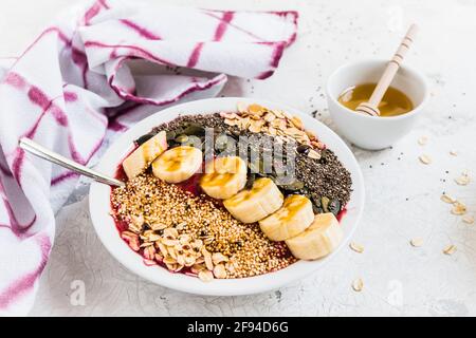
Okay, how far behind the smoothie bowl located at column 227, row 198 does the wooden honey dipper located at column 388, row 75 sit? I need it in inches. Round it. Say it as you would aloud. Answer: five inches
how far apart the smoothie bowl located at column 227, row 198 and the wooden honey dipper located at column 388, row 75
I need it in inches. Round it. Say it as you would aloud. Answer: nine inches
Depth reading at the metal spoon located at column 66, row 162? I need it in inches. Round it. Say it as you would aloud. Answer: twenty-eight inches
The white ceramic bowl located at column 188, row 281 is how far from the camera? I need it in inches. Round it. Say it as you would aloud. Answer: twenty-six inches
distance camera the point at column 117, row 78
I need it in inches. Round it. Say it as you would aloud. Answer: thirty-three inches
